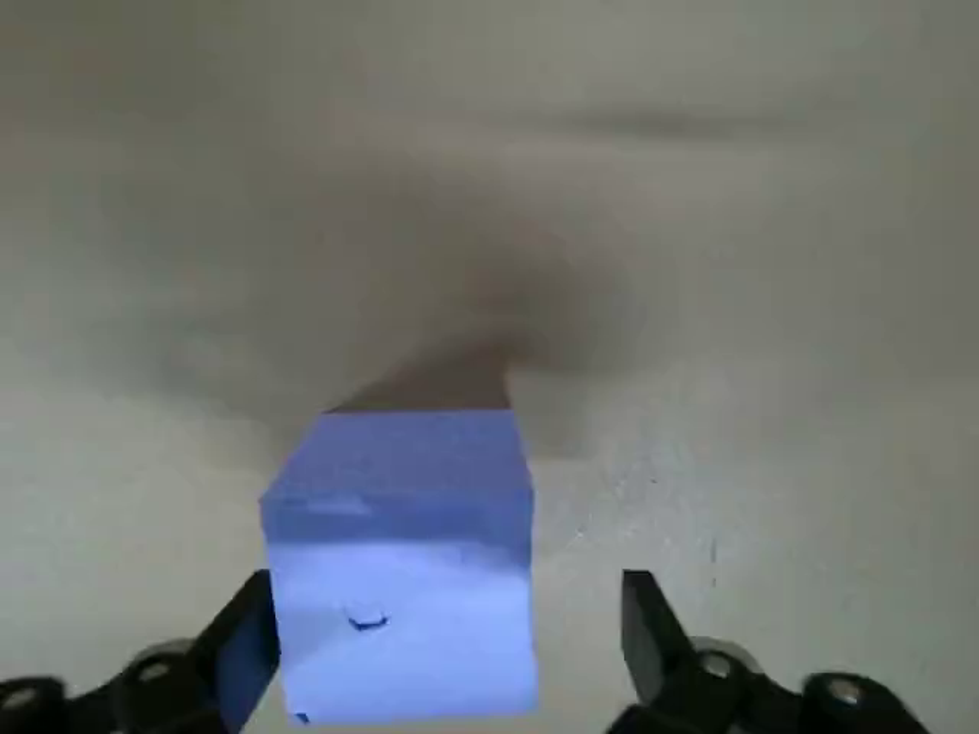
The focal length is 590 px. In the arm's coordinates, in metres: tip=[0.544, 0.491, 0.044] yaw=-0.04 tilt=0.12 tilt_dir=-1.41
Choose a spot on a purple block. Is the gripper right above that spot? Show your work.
Purple block: at (406, 566)
Spot straight below the gripper: (459, 576)
Error right in the picture ≈ -0.010 m
Error up in the picture ≈ 0.020 m
Picture right, in the arm's axes = (cos(yaw), sin(yaw)) = (cos(-0.04), sin(-0.04)) = (0.999, -0.040)
Picture up, in the arm's axes = (-sin(yaw), cos(yaw)) = (0.040, 0.999)
Move = error right × picture right + error up × picture up = -0.010 × (0.999, -0.040) + 0.020 × (0.040, 0.999) = (-0.009, 0.020) m
New position = tip + move = (0.544, 0.491) + (-0.009, 0.020) = (0.535, 0.511) m
Length of the move = √((-0.009)² + 0.020²) = 0.022 m
Lined up (within 0.02 m)? 0.022 ≥ 0.02, so no
